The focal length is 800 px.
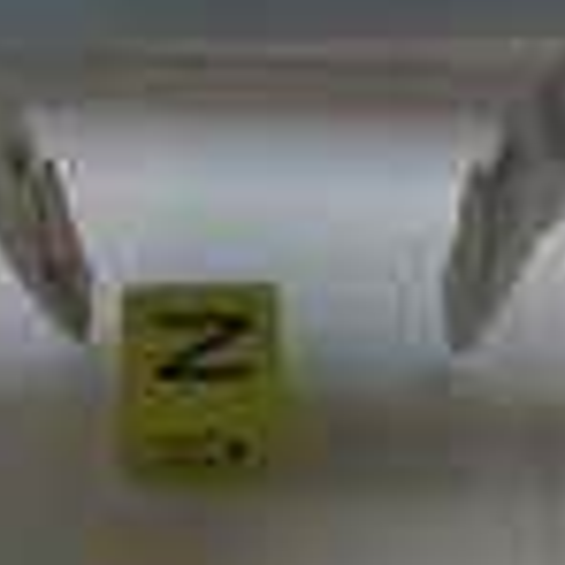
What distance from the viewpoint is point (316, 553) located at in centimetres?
18.9

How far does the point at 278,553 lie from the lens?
0.188 meters

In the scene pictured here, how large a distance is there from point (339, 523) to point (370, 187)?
0.328 feet

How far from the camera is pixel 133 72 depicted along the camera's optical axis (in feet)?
0.835

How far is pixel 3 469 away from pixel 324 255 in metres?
0.101

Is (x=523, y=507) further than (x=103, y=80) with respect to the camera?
No

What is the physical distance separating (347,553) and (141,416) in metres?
0.062

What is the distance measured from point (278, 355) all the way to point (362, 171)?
0.287 ft

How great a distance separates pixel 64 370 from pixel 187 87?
9.9cm

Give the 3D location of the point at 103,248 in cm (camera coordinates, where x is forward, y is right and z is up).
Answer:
(22.5, -5.0, 1.0)

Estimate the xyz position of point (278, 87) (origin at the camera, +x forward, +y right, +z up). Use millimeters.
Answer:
(256, -1, 62)

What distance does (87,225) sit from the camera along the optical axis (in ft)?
0.749

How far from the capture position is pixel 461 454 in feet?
0.668

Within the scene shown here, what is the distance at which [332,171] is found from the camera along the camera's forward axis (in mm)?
243

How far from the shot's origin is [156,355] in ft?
0.570

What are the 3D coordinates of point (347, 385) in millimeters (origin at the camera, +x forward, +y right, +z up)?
(211, 17, -27)

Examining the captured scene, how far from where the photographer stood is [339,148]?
0.246 m

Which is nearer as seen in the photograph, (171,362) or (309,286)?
(171,362)

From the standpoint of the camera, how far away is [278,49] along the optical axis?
0.820ft

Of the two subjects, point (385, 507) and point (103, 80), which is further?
point (103, 80)

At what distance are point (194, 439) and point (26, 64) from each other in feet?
0.468
